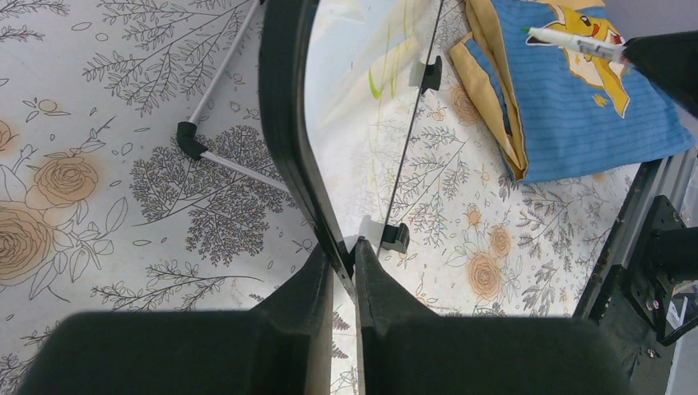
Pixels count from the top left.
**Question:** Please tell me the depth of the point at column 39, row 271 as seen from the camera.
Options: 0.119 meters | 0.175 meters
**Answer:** 0.175 meters

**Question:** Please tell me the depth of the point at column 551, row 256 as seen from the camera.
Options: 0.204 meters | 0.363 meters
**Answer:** 0.363 meters

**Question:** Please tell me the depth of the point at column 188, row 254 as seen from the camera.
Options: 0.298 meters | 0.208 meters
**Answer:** 0.208 meters

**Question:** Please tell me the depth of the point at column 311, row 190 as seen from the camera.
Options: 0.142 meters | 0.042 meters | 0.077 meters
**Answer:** 0.077 meters

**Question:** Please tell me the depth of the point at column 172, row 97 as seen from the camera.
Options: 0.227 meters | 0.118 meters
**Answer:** 0.227 meters

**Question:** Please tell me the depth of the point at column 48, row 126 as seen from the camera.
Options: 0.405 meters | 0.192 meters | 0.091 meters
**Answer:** 0.192 meters

